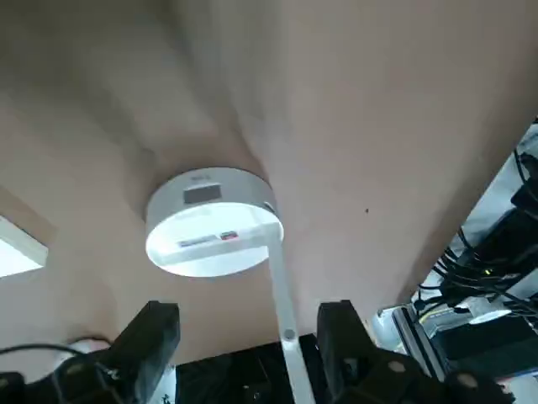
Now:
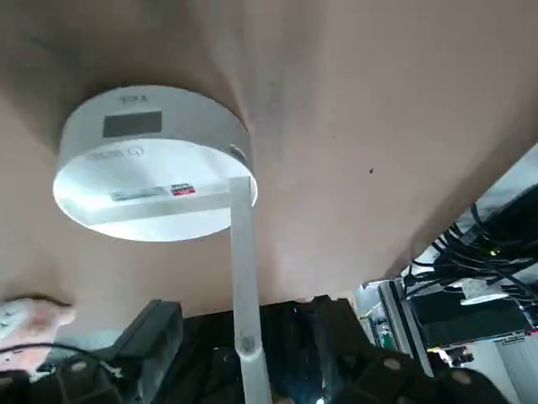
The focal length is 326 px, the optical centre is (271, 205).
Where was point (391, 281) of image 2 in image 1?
[403, 308]
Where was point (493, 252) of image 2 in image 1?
[487, 272]
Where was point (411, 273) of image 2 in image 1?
[420, 298]
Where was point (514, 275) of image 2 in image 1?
[508, 291]
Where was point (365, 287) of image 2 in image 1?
[380, 315]
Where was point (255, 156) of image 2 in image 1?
[279, 207]
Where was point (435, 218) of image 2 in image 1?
[428, 245]
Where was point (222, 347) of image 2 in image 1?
[251, 385]
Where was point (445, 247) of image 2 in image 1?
[445, 270]
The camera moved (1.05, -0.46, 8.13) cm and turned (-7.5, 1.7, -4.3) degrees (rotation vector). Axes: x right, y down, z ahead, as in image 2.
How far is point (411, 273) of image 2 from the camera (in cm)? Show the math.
In image 1: (420, 298)
Lens distortion: small
Corrected for the turn = (420, 298) rotated by (7.5, -1.7, 4.3) degrees = (399, 262)
Disparity in x = 399 − 411 = -12 px
Pixels from centre = 399 − 271 = 128 px
Depth = (focal length × move right − pixels from centre × move ahead) ÷ disparity = (326 × 1.05 − 128 × 8.13) ÷ (-12) = (342.3 − 1040.64) ÷ (-12) = -698.34 ÷ (-12) = 58.2 cm
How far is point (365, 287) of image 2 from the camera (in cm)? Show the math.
In image 1: (380, 315)
Lens distortion: small
Corrected for the turn = (380, 315) rotated by (7.5, -1.7, 4.3) degrees = (359, 276)
Disparity in y = 276 − 287 = -11 px
Pixels from centre = 276 − 205 = 71 px
Depth = (focal length × move down − pixels from centre × move ahead) ÷ disparity = (326 × (-0.46) − 71 × 8.13) ÷ (-11) = (-149.96 − 577.23) ÷ (-11) = -727.19 ÷ (-11) = 66.1 cm
